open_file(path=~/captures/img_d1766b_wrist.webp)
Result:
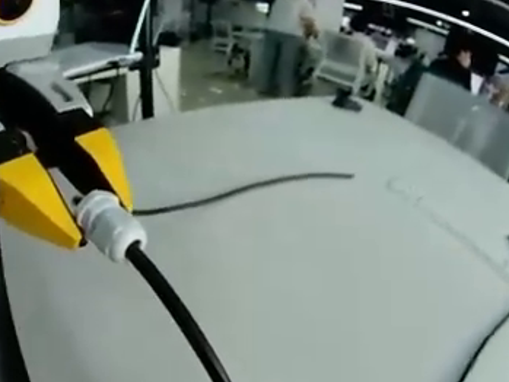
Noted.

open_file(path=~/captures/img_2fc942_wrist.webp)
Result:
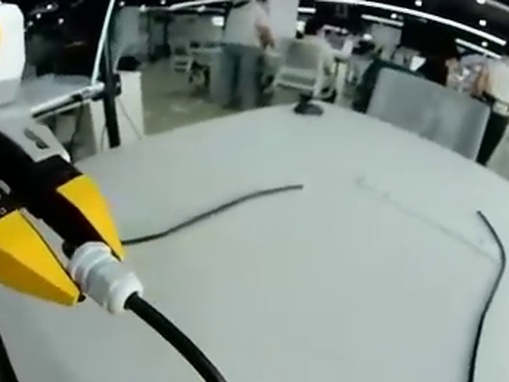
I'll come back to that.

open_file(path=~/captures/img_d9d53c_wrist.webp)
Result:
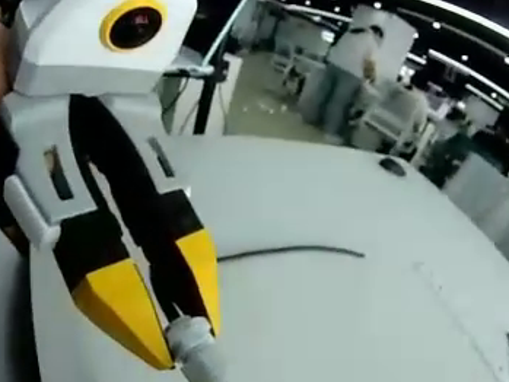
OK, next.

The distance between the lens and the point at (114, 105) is 13.7 centimeters.
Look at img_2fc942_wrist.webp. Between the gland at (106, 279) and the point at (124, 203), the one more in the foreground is the gland at (106, 279).
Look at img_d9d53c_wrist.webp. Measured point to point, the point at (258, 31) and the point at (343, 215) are 523.8 centimeters apart.
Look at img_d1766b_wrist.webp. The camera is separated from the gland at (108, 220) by 10.8 centimeters.
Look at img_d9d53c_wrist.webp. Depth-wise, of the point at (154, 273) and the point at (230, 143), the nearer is the point at (154, 273).
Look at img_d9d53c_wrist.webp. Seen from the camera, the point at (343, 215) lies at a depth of 56.3 centimeters.
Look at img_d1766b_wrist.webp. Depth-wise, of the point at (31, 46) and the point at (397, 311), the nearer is the point at (31, 46).
